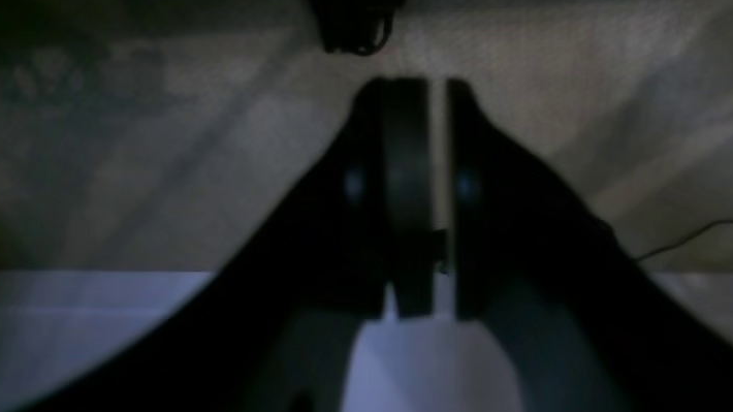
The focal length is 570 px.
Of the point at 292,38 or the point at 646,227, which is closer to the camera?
the point at 292,38

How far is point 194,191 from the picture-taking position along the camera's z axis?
41.95 inches

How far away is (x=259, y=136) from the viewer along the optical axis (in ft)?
3.010

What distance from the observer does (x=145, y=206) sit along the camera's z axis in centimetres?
112.6

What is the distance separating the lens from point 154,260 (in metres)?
1.309

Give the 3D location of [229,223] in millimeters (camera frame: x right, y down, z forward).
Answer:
(-261, 31, 1147)

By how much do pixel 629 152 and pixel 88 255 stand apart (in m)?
1.134

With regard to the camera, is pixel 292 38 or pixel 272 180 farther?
pixel 272 180

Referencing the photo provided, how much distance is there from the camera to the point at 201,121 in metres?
0.904

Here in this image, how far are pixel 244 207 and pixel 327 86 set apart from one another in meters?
0.373

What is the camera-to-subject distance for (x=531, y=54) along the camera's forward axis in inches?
26.95

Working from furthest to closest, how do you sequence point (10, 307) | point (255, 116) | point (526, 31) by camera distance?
point (10, 307) → point (255, 116) → point (526, 31)

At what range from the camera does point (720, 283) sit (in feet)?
3.537

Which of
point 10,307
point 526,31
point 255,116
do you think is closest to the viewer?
point 526,31

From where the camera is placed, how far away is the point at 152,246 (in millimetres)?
1256

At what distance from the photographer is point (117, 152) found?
100.1 centimetres

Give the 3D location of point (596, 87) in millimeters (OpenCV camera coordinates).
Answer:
(306, -157, 714)

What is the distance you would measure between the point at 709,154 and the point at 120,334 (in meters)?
1.254

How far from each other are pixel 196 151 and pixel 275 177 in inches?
5.21

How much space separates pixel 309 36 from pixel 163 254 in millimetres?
721

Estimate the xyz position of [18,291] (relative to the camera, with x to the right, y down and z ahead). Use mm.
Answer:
(-807, 196, 1448)

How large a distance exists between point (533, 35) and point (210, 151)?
0.562 m

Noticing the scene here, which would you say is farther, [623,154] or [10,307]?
[10,307]
